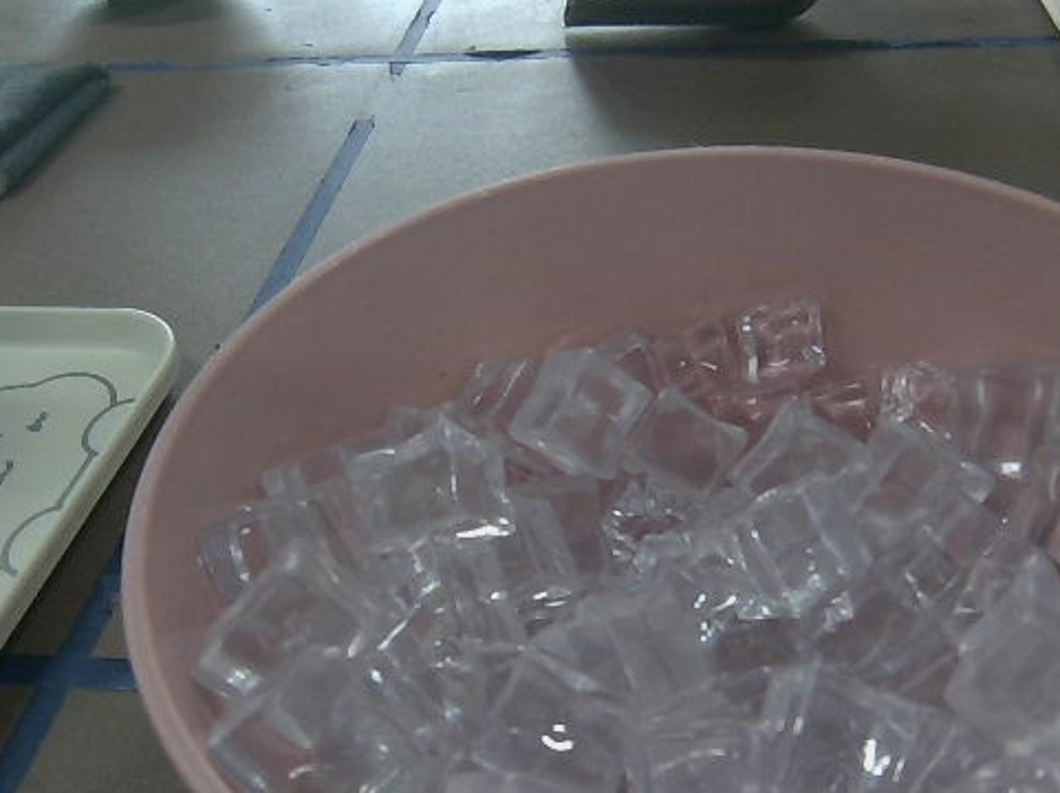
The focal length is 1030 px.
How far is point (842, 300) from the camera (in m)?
0.26
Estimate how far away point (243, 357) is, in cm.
21.7
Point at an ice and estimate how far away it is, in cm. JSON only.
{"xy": [580, 408], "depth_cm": 24.2}
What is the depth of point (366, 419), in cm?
24.3
